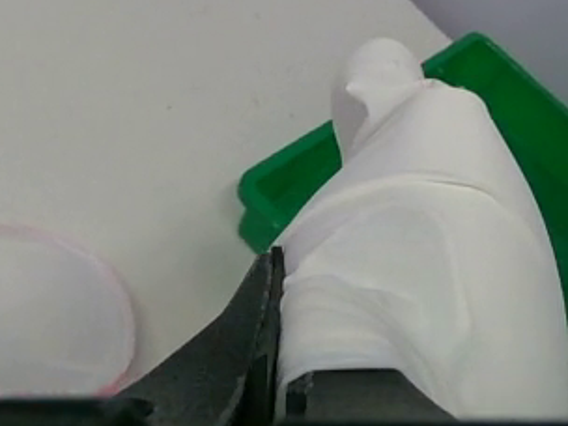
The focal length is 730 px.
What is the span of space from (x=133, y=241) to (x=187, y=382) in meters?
0.46

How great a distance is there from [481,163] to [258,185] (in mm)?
387

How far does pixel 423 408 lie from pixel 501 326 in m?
0.06

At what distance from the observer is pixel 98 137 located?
22.65 inches

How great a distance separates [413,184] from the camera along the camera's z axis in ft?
0.48

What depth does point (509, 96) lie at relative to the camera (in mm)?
743

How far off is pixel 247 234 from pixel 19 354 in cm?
18.1

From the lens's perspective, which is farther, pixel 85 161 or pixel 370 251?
pixel 85 161

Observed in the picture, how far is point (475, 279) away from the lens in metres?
0.13

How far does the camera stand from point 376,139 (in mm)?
167

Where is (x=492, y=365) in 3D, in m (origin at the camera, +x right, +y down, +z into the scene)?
(0.037, 0.027, 0.128)

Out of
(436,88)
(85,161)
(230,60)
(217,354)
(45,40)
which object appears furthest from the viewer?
(230,60)

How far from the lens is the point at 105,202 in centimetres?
54.6

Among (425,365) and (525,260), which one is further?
(525,260)

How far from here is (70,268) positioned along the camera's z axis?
0.51 meters

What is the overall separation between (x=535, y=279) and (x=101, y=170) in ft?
1.51

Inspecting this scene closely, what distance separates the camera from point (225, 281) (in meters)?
0.54

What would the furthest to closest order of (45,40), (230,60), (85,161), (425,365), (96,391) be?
(230,60) > (45,40) > (85,161) > (96,391) > (425,365)

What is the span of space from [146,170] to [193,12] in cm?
20.0

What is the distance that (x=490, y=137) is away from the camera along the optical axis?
6.35 inches

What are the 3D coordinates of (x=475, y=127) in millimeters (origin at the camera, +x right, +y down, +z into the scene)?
(43, -19, 161)

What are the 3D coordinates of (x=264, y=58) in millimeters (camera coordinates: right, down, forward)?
(-18, -147, 693)

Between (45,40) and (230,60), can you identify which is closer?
(45,40)
